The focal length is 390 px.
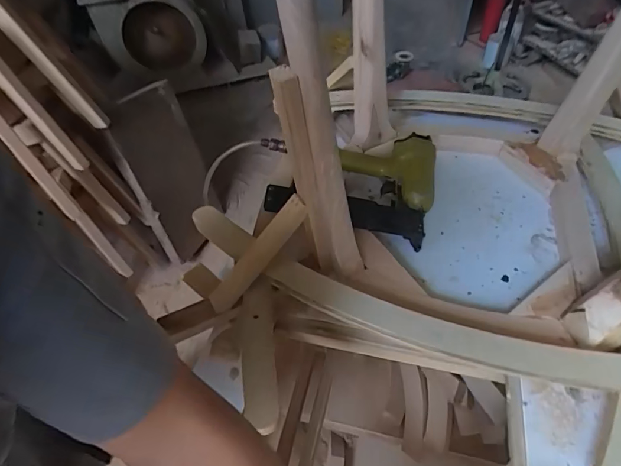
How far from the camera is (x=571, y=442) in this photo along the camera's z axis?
46.8 cm

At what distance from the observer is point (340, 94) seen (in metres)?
0.898

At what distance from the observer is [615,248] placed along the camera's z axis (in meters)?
0.623

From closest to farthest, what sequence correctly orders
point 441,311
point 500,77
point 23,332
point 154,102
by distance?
1. point 23,332
2. point 441,311
3. point 154,102
4. point 500,77

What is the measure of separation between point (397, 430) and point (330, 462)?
1.073 feet

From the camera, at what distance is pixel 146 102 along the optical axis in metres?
1.488

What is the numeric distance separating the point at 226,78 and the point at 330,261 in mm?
2082

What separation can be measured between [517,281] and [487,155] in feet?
1.073

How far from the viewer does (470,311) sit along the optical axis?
22.41 inches

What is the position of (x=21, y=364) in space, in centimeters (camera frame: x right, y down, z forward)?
(-14.0, 6.4, 20.7)

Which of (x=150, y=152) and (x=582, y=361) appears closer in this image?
(x=582, y=361)

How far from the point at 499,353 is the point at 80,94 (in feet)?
3.881

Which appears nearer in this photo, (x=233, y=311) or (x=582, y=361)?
(x=582, y=361)

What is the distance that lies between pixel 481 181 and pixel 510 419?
0.463m

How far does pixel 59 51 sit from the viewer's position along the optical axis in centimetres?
110.3

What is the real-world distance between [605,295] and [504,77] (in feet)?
7.880

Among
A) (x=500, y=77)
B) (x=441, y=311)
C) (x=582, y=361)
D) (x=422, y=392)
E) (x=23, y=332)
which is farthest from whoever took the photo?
(x=500, y=77)

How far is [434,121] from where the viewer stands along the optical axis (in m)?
0.946

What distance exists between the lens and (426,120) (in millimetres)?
952

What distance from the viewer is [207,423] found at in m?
0.275

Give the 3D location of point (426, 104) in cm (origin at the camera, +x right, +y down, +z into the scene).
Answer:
(26.9, -29.6, 89.2)

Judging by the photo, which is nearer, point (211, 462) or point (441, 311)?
point (211, 462)

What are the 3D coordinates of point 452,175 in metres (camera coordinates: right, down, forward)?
(0.304, -0.122, 0.816)
